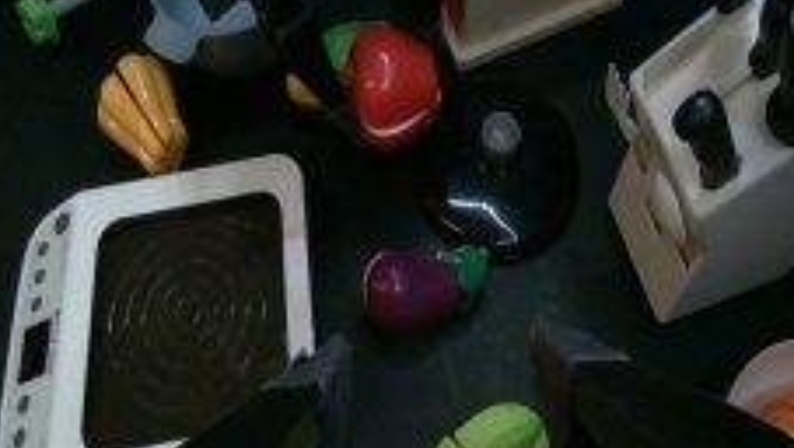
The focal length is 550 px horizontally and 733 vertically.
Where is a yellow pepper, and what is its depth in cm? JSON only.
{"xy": [141, 99], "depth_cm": 38.2}
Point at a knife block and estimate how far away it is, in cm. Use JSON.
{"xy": [753, 218], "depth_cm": 27.2}
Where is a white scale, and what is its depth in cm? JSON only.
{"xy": [162, 316], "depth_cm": 32.7}
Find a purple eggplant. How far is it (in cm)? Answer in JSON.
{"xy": [414, 285], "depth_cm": 32.4}
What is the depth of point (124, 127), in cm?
38.3
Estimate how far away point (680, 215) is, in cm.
27.0
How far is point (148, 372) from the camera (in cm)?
31.4
